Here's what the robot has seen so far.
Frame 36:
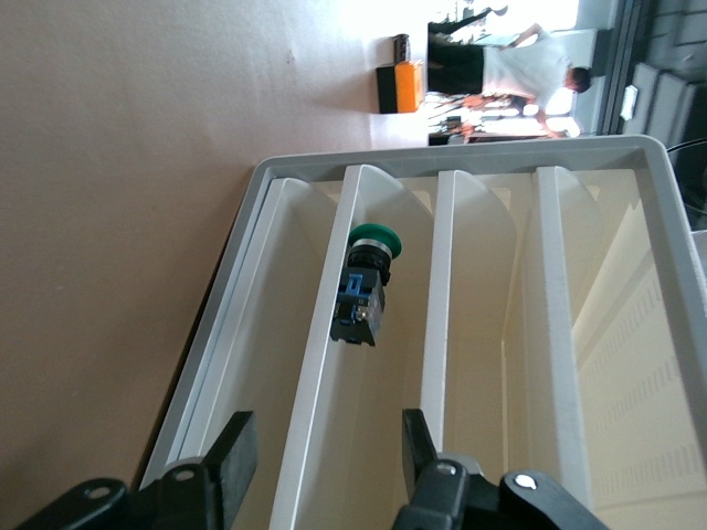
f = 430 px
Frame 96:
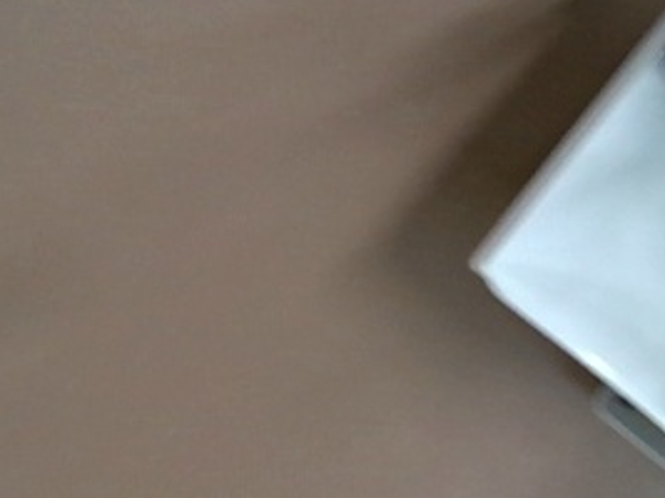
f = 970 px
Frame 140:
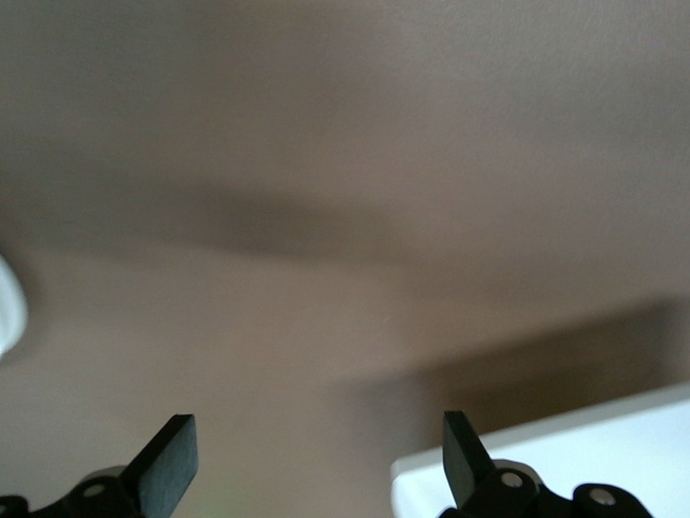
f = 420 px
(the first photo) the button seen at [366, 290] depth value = 27cm.
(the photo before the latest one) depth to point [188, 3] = 41cm.
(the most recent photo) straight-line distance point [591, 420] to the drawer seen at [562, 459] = 4cm.
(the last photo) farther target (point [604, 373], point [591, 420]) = Point [604, 373].
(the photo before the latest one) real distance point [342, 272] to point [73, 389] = 14cm.
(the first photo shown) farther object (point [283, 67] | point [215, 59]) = Point [283, 67].
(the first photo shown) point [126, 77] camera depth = 21cm.
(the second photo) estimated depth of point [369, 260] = 49cm.
